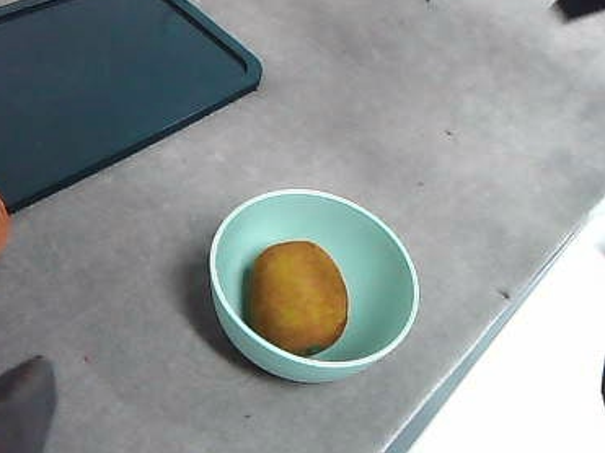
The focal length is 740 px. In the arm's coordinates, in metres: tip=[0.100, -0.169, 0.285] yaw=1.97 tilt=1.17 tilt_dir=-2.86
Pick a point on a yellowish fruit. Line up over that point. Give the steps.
Yellowish fruit: pixel (297, 297)
Going straight down, the gripper lands: below the picture
Error right in the picture ≈ 0.038 m
Error up in the picture ≈ 0.185 m
Picture right, in the arm's axes = (cos(yaw), sin(yaw)) = (cos(1.97), sin(1.97)) = (-0.389, 0.921)
Picture up, in the arm's axes = (-sin(yaw), cos(yaw)) = (-0.921, -0.389)
Move = error right × picture right + error up × picture up = 0.038 × (-0.389, 0.921) + 0.185 × (-0.921, -0.389) = (-0.185, -0.037) m
New position = tip + move = (0.100, -0.169) + (-0.185, -0.037) = (-0.085, -0.206) m
Length of the move = √((-0.185)² + (-0.037)²) = 0.189 m
Lined up before moving (within 0.02 m)? 0.189 ≥ 0.02, so no
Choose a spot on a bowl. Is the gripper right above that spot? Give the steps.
Bowl: pixel (377, 268)
Going straight down, the gripper lands: below the picture
Error right in the picture ≈ 0.089 m
Error up in the picture ≈ 0.223 m
Picture right, in the arm's axes = (cos(yaw), sin(yaw)) = (cos(1.97), sin(1.97)) = (-0.389, 0.921)
Picture up, in the arm's axes = (-sin(yaw), cos(yaw)) = (-0.921, -0.389)
Move = error right × picture right + error up × picture up = 0.089 × (-0.389, 0.921) + 0.223 × (-0.921, -0.389) = (-0.240, -0.005) m
New position = tip + move = (0.100, -0.169) + (-0.240, -0.005) = (-0.140, -0.174) m
Length of the move = √((-0.240)² + (-0.005)²) = 0.240 m
Lined up (within 0.02 m)? 0.240 ≥ 0.02, so no
